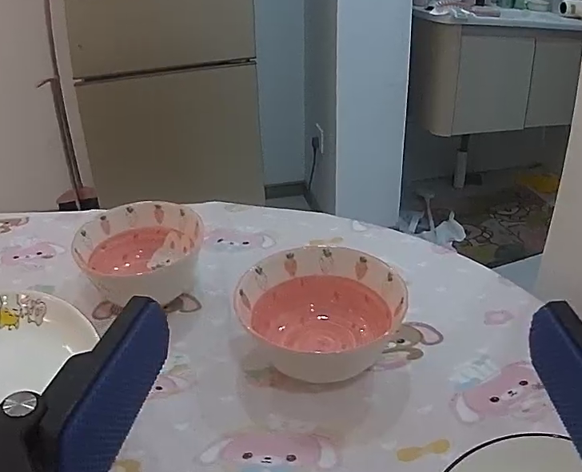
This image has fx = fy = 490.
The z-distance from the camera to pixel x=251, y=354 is 37.8 cm.
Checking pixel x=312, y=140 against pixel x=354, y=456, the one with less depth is pixel x=354, y=456.
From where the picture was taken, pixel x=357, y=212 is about 170.0 cm away.
